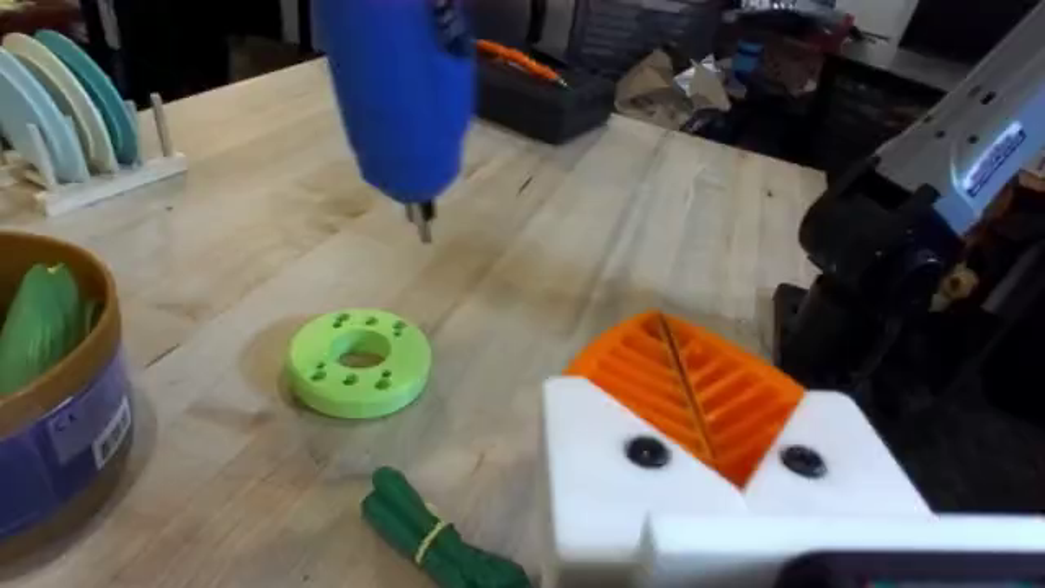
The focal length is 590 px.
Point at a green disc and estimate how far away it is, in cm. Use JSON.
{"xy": [361, 351], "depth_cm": 40.8}
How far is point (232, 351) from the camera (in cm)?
39.4
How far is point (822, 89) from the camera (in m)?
1.77
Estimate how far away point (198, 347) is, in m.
0.39
